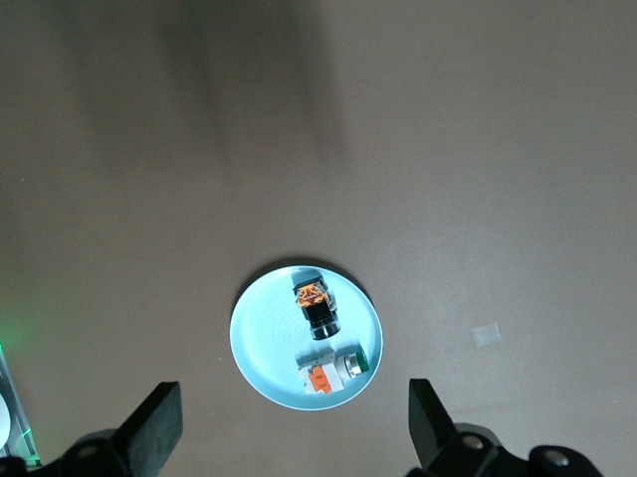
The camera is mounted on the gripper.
1. How far apart, point to point, are point (79, 115) and point (621, 41)?
(A) 59.1 centimeters
(B) 111.8 centimeters
(C) 31.3 centimeters
(A) 59.1 centimeters
2. Find the depth of point (167, 167).
(A) 30.4 centimeters
(B) 45.5 centimeters
(C) 20.3 centimeters
(B) 45.5 centimeters
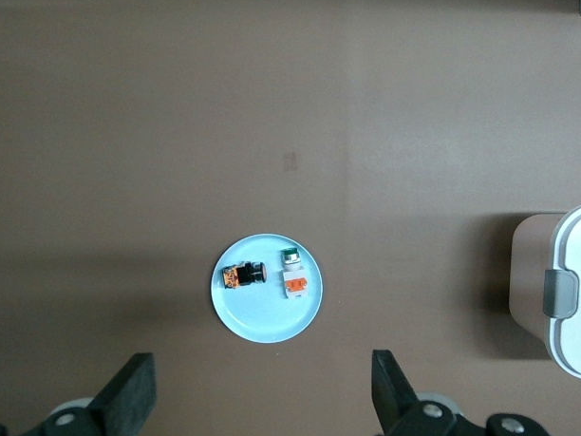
3. How far apart, point to point, are point (295, 141) and point (515, 200)?
(A) 38.6 centimeters
(B) 74.5 centimeters
(C) 277.6 centimeters
(D) 143.9 centimeters
(A) 38.6 centimeters
4. Find the depth of point (184, 416).
(A) 39.8 centimeters
(B) 24.9 centimeters
(C) 63.6 centimeters
(D) 101.6 centimeters
(C) 63.6 centimeters
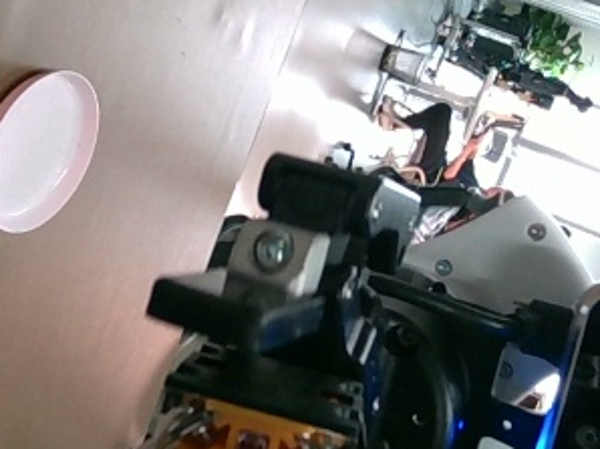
5. How far apart, point to point, are point (95, 429) and point (166, 296)?
(A) 128.3 centimeters
(B) 55.3 centimeters
(C) 195.3 centimeters
(D) 84.2 centimeters
(A) 128.3 centimeters
6. Find the depth of point (115, 37).
(A) 140.3 centimeters
(B) 59.3 centimeters
(C) 38.5 centimeters
(D) 91.2 centimeters
(D) 91.2 centimeters
